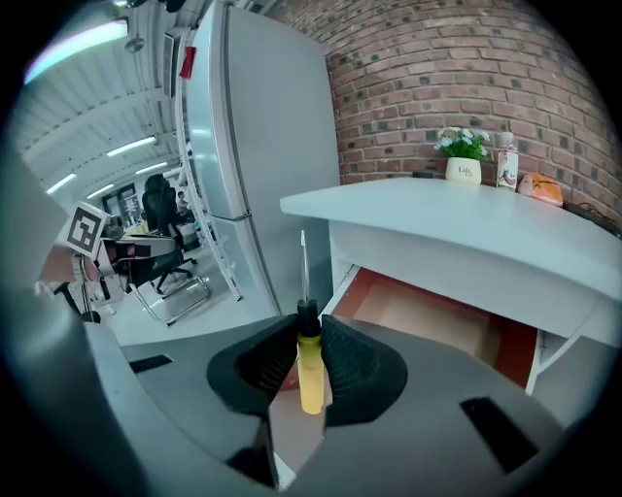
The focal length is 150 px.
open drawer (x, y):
(x=437, y=315)
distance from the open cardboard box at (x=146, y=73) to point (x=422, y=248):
no open cardboard box in view
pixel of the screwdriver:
(x=309, y=374)
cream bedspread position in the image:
cream bedspread not visible
